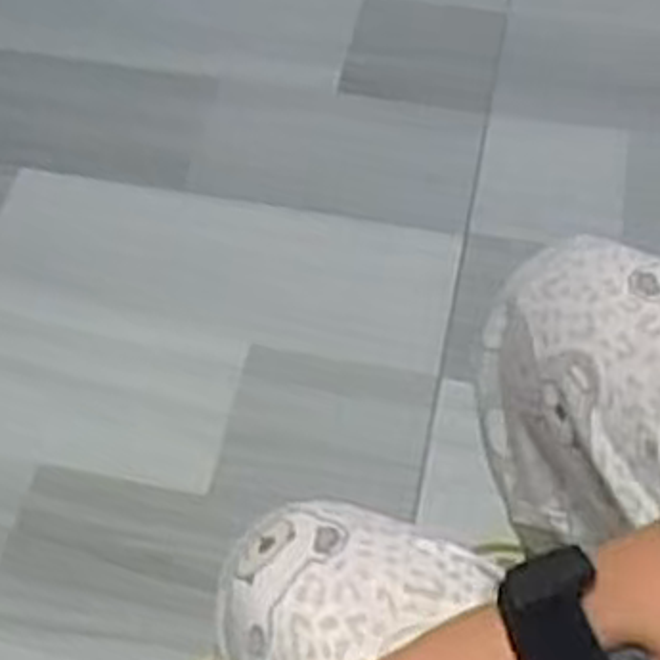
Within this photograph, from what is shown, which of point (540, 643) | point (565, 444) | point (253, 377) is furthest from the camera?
point (253, 377)

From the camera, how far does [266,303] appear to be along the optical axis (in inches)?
44.69

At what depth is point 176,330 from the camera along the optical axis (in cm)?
112.5

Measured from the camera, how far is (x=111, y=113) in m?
1.261

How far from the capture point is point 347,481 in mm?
1046

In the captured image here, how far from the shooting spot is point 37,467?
1.038 m

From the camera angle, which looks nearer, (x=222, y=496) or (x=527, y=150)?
(x=222, y=496)

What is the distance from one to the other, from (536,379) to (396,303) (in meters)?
0.577

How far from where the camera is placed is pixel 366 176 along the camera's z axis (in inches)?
48.40

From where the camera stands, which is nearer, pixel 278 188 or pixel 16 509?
pixel 16 509

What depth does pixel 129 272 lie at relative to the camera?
3.788 feet

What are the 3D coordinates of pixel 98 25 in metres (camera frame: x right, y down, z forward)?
(-0.241, -0.317, 1.310)

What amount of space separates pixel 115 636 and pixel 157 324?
0.928 feet

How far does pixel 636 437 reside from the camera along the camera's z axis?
518 mm

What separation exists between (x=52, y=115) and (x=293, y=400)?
1.332ft

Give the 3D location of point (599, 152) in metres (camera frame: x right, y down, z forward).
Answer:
(0.253, -0.168, 1.231)

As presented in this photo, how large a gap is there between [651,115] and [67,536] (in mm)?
678

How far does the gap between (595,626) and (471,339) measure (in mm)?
768

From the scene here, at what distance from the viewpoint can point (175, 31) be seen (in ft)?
4.307

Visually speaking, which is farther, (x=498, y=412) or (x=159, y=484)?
(x=159, y=484)

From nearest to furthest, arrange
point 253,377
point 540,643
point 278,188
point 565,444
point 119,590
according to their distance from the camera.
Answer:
point 540,643, point 565,444, point 119,590, point 253,377, point 278,188

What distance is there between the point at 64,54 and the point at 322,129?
0.279m

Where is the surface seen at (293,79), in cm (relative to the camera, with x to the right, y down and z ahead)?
(-3.6, -25.5, 130.0)
